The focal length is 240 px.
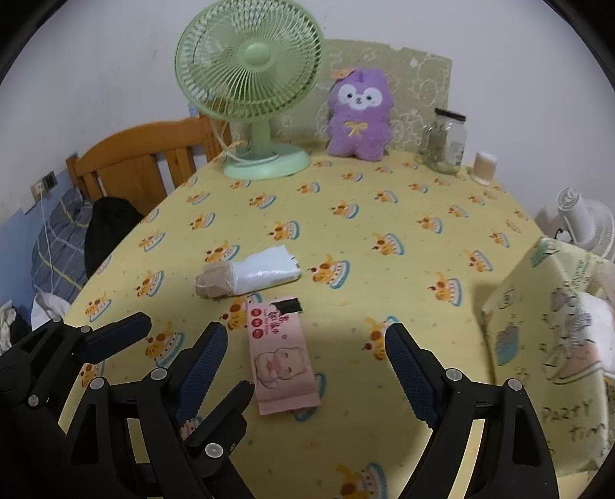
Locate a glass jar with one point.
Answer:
(446, 142)

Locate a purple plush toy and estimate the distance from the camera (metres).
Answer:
(359, 115), 0.393 metres

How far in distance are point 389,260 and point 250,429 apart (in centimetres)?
19.7

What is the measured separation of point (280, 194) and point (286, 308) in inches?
8.20

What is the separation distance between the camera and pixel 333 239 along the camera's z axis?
257 millimetres

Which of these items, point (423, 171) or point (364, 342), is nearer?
point (364, 342)

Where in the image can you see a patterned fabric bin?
(554, 346)

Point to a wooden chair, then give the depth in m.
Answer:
[146,161], 0.616 m

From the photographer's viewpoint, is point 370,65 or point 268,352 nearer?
point 268,352

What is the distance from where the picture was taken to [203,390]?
0.079 metres

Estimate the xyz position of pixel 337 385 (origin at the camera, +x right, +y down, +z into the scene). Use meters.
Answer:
(0.021, 0.083, 0.144)

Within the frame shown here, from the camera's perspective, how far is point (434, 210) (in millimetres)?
305

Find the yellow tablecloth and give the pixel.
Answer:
(384, 215)

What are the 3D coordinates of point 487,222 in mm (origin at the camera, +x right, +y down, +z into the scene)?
(285, -63, 286)

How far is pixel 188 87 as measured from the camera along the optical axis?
22.6 centimetres

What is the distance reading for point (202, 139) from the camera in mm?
546

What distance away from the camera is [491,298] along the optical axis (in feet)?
0.501

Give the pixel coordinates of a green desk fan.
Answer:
[250,92]

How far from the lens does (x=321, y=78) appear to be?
429mm

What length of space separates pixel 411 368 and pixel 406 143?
1.894 ft

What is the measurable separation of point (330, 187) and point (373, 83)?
0.914 ft

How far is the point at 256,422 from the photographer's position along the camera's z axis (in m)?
0.125

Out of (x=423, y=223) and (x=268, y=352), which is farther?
(x=423, y=223)
